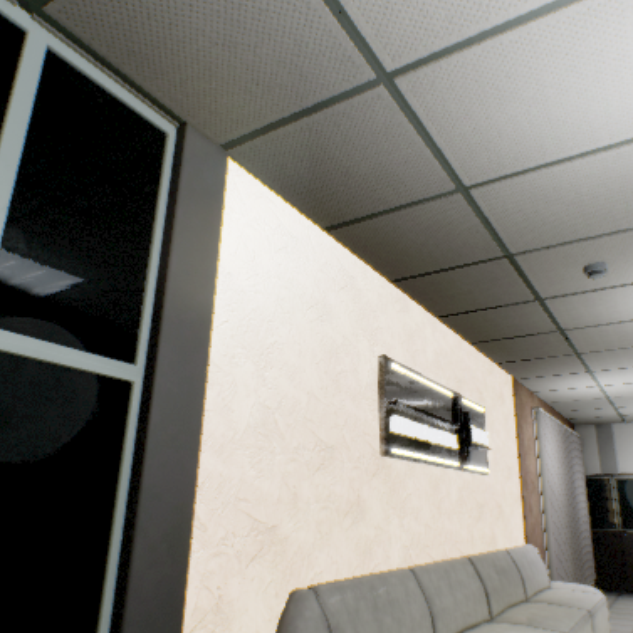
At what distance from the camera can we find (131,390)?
2.30 meters

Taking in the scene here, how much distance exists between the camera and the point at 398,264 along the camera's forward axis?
4.13 m

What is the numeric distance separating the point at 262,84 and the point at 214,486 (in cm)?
184

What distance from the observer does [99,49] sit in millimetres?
2327

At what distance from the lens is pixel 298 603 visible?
265 centimetres

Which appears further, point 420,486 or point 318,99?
point 420,486

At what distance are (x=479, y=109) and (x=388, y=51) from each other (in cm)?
56

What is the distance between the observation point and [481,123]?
2612mm

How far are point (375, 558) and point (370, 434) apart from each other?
83 centimetres

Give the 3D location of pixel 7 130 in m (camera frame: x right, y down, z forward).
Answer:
(-1.11, -0.67, 2.04)

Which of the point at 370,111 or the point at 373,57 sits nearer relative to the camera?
the point at 373,57

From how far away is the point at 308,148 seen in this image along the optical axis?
286 cm

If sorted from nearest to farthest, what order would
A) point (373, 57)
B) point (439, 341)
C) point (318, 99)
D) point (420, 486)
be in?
point (373, 57), point (318, 99), point (420, 486), point (439, 341)

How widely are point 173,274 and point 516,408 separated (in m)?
6.09

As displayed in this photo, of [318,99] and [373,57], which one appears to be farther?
[318,99]

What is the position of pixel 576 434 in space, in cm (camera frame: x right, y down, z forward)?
(537, 243, 1067)

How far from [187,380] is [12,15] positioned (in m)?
1.56

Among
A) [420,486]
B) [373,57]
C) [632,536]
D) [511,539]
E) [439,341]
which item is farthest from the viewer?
[632,536]

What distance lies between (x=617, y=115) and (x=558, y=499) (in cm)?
725

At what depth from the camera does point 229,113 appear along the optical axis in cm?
265

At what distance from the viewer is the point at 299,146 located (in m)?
2.86

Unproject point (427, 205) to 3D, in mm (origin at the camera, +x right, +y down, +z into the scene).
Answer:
(699, -684, 3330)

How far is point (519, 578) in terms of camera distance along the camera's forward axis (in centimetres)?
532
